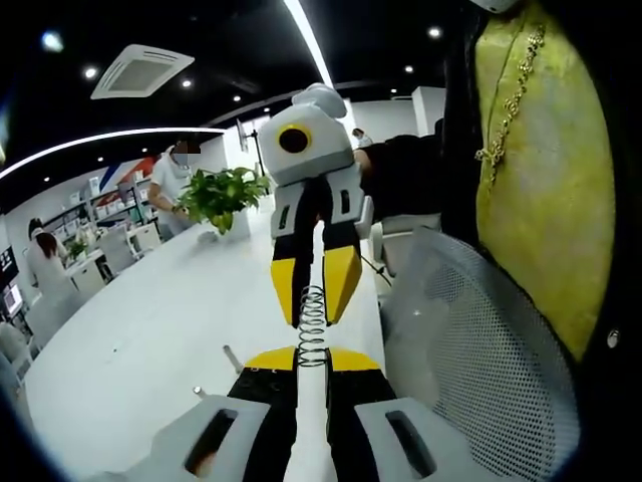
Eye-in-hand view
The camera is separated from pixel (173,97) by 249.2 cm.
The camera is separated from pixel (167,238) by 129.8 cm.
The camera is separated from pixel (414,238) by 30.2 cm.
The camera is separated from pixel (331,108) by 15.5 cm.
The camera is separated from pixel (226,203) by 74.0 cm.
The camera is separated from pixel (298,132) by 14.7 cm.
